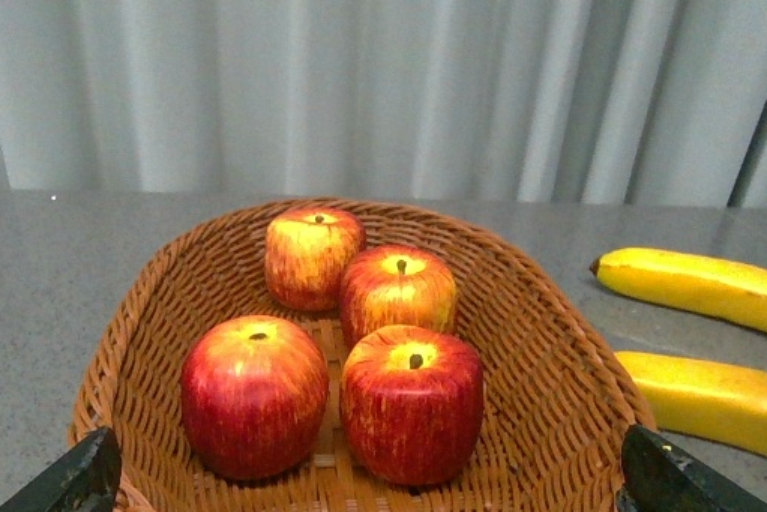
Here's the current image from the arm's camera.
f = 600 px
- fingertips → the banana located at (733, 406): 30.4 cm
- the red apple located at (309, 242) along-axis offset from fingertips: 27.2 cm
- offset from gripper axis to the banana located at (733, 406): right: 21.6 cm, down: 13.1 cm
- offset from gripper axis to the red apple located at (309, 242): left: 0.7 cm, down: 8.3 cm
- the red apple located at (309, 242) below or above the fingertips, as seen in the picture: above
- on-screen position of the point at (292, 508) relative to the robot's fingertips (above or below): below
